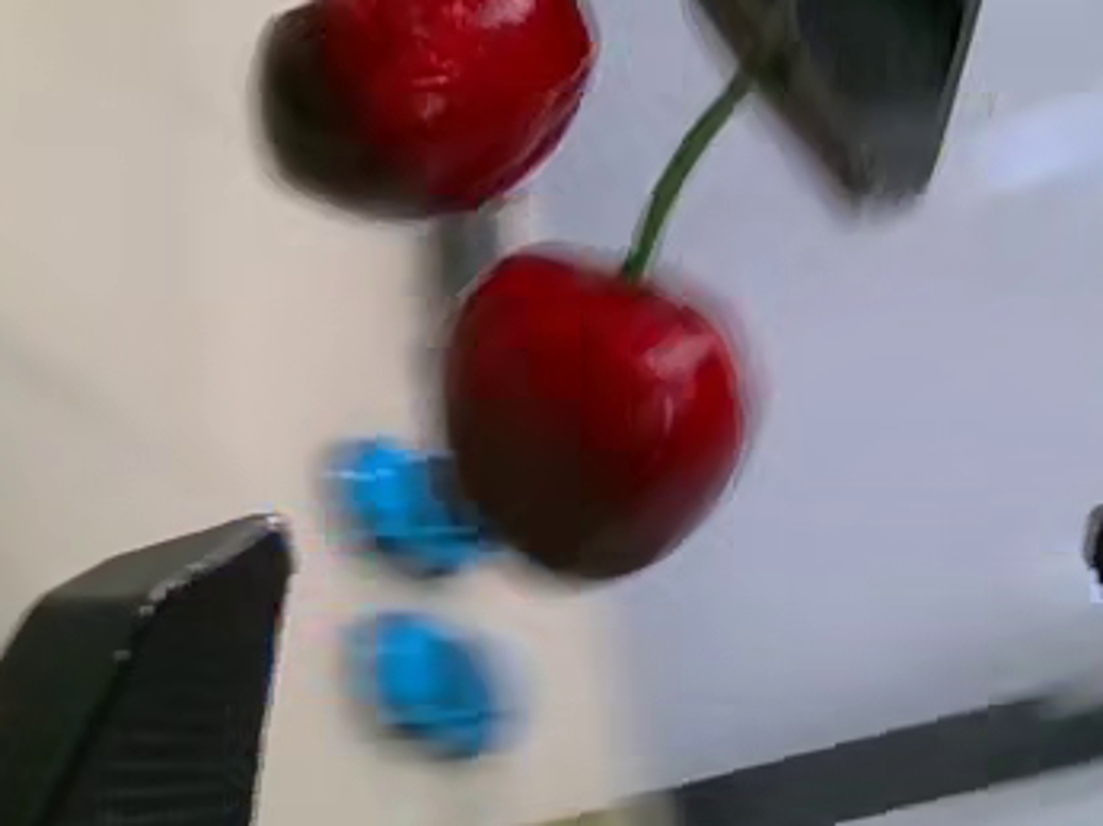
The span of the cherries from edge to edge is 2.7 centimetres.
